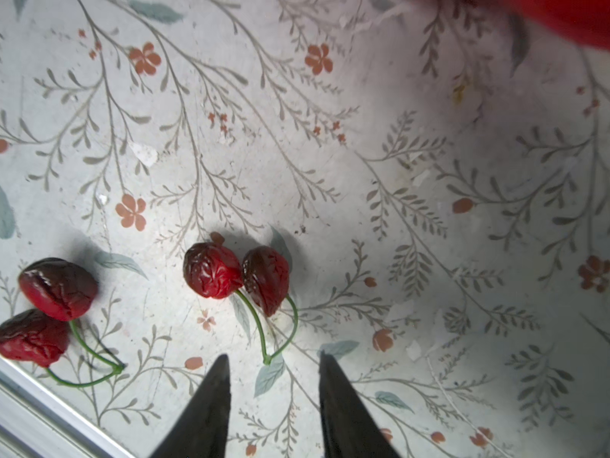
Operator: Camera-to-spot at (224, 305) range?
A: 0.141m B: 0.260m C: 0.478m D: 0.881m
Robot: A
Operator: 0.063m: is the spot at (28, 239) farther than that from the camera?
A: Yes B: No
Robot: A
Operator: Please compute the straight-line distance between the spot at (188, 326) and the spot at (486, 217).
A: 0.171m B: 0.312m
Robot: A
Operator: Estimate, in the real 3D scene, the distance from the spot at (233, 299) to the spot at (215, 220).
A: 0.043m B: 0.067m
Robot: A
Operator: From the camera's point of view, is the spot at (215, 220) more than 0.3m away?
A: Yes B: No
Robot: B
